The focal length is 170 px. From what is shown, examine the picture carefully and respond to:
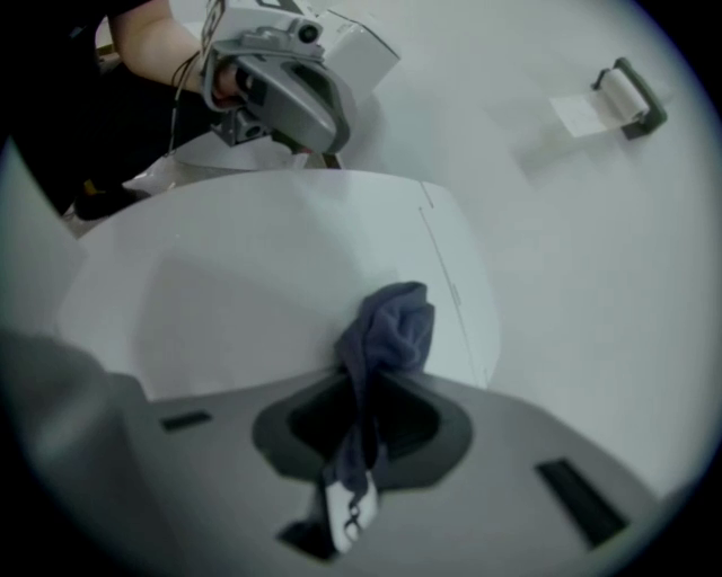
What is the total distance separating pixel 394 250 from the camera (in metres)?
0.16

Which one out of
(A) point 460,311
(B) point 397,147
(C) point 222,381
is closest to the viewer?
(C) point 222,381

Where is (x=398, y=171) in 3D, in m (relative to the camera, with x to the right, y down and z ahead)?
(0.130, -0.412, 0.543)

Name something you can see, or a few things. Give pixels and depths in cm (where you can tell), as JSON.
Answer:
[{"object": "paper holder", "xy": [621, 96]}, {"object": "cloth", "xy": [389, 333], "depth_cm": 11.1}, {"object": "lid", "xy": [227, 294], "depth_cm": 7.7}]

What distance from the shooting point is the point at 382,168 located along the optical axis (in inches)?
22.94

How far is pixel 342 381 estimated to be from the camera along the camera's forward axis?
9.2cm

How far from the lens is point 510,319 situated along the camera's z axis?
0.41 m

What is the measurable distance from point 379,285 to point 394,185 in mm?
136

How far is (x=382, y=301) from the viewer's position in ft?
0.41

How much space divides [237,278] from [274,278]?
2.1cm

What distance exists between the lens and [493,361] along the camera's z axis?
295 mm

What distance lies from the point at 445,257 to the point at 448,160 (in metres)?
0.41

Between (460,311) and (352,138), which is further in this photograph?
(352,138)

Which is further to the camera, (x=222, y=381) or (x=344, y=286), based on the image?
(x=344, y=286)

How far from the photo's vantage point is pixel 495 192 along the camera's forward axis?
14.06 inches

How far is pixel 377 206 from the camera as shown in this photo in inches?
6.43

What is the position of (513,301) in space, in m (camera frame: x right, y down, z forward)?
(0.433, 0.046, 0.393)

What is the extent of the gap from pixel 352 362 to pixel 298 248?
0.268 ft
